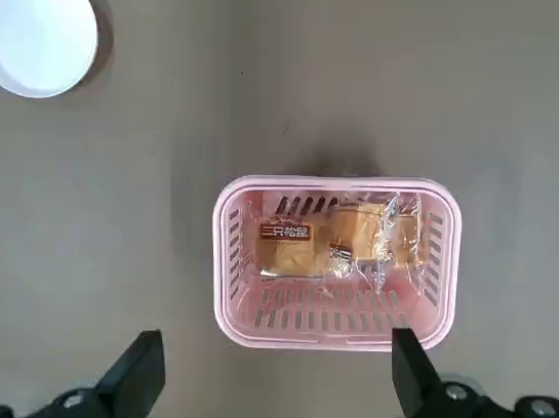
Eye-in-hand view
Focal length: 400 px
1. A puck slides from the white plate at pixel (x=36, y=37) horizontally toward the right border of the image. Will it go over the image's central vertical line?
Yes.
2. To drag the white plate at pixel (x=36, y=37) toward the middle of the image, which side of it do you hold, left or right?
Right.
